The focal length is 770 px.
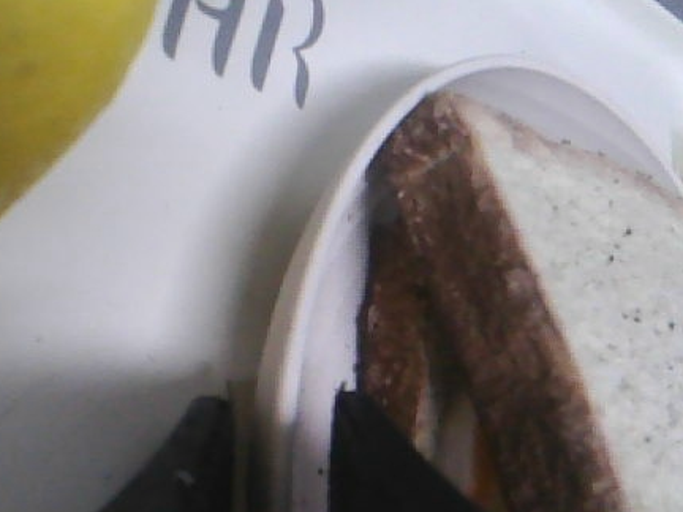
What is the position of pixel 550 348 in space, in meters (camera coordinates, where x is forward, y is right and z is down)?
(0.130, 0.034, 0.015)

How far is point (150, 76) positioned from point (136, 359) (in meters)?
0.05

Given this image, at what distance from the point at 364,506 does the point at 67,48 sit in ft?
0.20

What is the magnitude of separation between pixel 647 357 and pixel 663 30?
20.9 centimetres

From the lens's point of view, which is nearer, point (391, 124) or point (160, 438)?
point (160, 438)

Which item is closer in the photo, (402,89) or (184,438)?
(184,438)

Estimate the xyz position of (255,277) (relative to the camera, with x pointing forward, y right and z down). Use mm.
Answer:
(151, -17, 4)

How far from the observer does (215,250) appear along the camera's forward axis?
0.476ft

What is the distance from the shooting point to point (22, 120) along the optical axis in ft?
0.22

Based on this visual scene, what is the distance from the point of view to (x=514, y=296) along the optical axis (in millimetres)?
133

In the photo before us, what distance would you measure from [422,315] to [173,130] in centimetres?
5.9

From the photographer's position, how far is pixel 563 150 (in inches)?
6.80

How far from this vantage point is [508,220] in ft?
0.46

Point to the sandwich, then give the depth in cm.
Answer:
(563, 350), 13.0 cm

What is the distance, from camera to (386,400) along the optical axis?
14.8 cm

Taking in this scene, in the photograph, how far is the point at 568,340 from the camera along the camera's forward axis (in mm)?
132

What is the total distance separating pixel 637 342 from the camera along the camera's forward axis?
15.0 centimetres
